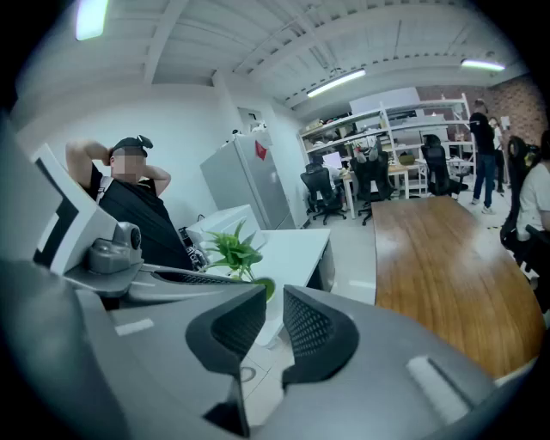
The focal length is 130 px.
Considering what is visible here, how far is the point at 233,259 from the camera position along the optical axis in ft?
0.825

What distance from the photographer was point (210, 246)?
1.726 feet

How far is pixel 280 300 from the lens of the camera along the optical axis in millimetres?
375
